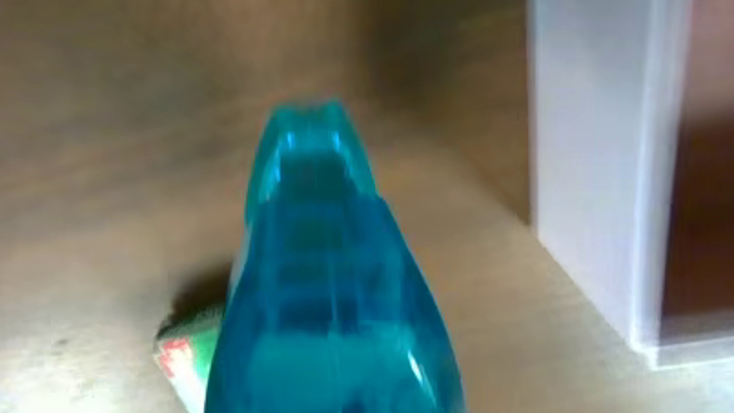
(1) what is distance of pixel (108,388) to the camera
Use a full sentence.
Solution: Pixel (108,388) is at a depth of 27.5 cm.
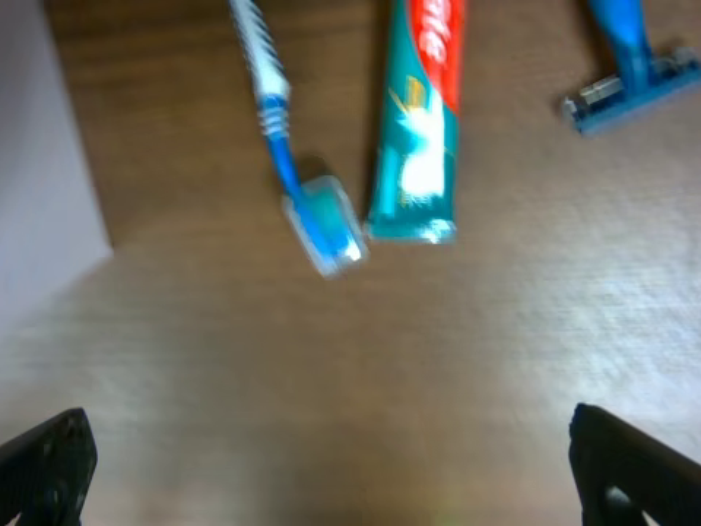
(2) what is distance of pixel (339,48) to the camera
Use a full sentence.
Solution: Pixel (339,48) is at a depth of 17.6 cm.
